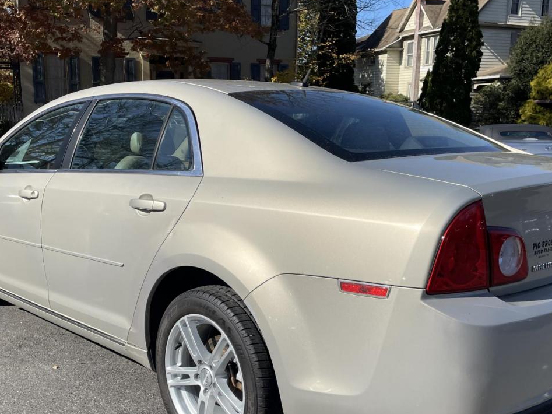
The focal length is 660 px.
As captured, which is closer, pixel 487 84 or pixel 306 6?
pixel 306 6

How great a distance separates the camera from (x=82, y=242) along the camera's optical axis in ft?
11.0

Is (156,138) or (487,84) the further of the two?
(487,84)

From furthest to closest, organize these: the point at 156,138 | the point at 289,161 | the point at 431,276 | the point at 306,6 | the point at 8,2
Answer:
the point at 306,6, the point at 8,2, the point at 156,138, the point at 289,161, the point at 431,276

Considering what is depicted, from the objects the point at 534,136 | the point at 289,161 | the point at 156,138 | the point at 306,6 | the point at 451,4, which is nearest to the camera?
the point at 289,161

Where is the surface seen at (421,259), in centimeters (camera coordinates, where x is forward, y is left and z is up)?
(215, -47, -17)

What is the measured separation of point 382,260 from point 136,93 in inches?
72.8

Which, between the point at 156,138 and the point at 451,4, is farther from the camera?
the point at 451,4

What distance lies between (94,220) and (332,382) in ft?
5.15

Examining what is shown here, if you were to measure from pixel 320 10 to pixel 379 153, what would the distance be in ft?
82.7

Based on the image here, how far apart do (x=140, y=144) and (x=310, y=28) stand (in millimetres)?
29673

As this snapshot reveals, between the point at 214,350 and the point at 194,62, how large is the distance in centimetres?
2311

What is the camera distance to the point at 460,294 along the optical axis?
2.18 metres

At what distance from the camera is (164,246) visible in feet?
9.44

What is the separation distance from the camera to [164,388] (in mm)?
2954

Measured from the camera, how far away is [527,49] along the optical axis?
2991 cm

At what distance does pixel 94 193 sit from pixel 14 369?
124 centimetres

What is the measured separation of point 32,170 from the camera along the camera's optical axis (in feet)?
12.9

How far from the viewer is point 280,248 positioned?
2.44 metres

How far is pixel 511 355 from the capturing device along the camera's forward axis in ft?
7.12

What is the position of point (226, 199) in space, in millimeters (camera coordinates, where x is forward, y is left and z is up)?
(2708, 204, 29)

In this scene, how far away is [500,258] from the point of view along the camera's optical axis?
226cm

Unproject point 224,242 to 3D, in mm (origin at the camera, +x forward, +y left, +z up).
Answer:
(2627, 208, -141)
